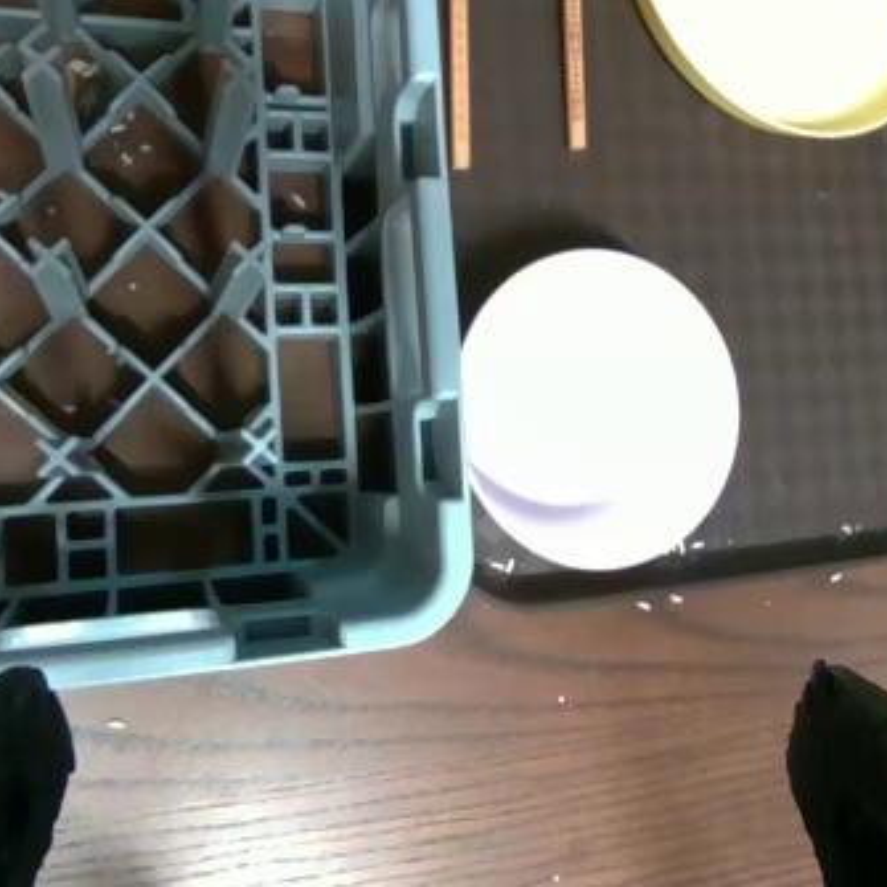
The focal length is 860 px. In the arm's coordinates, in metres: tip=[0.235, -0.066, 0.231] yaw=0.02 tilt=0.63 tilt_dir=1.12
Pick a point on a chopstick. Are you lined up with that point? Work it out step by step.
Chopstick: at (578, 75)
Going straight down, the gripper lands at: (214, 558)
Offset right in the image ≈ 0.147 m
Offset up in the image ≈ 0.207 m
Image right, in the arm's axes = (cos(yaw), sin(yaw)) = (cos(0.02), sin(0.02)) = (1.000, 0.020)
Image up, in the arm's axes = (-sin(yaw), cos(yaw)) = (-0.020, 1.000)
Move = offset right * image right + offset up * image up = 0.147 * (1.000, 0.020) + 0.207 * (-0.020, 1.000) = (0.143, 0.210) m
Goal = tip + move = (0.235, -0.066) + (0.143, 0.210) = (0.378, 0.144) m
Length of the move = sqrt(0.143^2 + 0.210^2) = 0.254 m
Lined up (within 0.02 m)? 0.254 >= 0.02, so no
